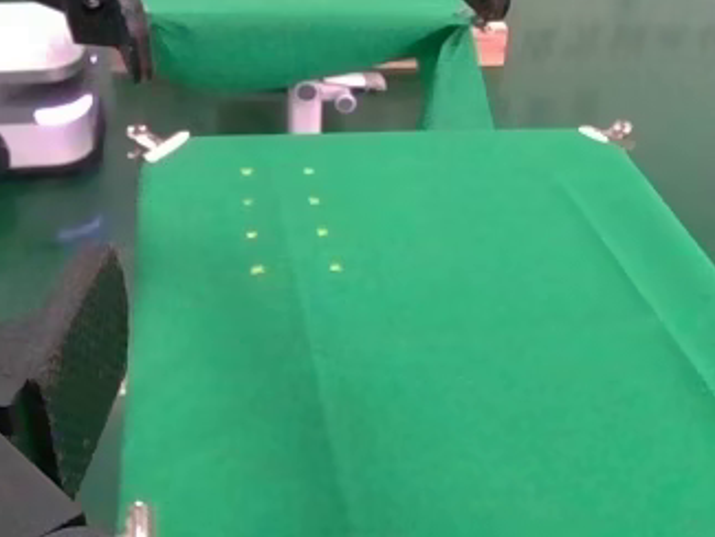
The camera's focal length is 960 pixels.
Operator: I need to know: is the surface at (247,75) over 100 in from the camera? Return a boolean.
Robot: false
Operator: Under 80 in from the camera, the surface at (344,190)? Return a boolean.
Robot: true
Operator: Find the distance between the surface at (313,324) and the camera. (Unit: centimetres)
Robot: 80 cm.
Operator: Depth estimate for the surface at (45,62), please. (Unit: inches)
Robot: Roughly 67 in.
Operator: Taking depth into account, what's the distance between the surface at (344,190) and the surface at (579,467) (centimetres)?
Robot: Looks like 40 cm.
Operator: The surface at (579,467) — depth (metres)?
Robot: Roughly 0.68 m from the viewpoint.
